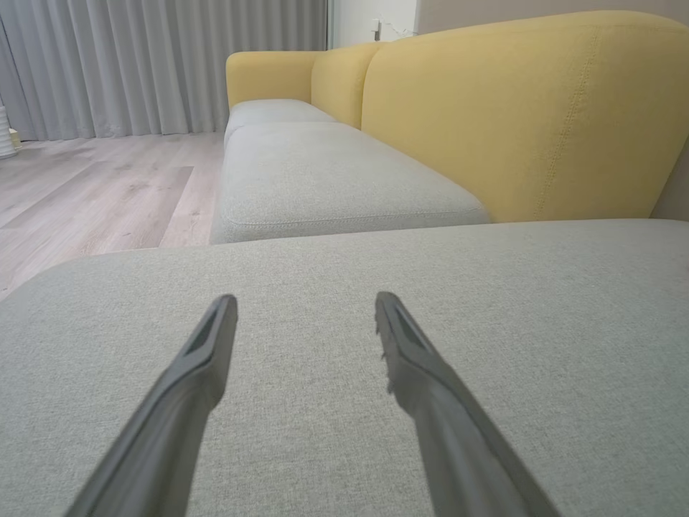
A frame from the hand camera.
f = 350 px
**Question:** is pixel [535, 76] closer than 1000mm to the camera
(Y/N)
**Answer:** Y

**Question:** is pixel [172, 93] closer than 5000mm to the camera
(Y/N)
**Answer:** Y

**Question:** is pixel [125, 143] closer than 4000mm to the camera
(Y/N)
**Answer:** Y

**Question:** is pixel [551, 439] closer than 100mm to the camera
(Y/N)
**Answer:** N

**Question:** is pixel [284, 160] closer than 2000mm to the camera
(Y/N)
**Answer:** Y

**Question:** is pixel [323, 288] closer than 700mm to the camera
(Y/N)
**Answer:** Y

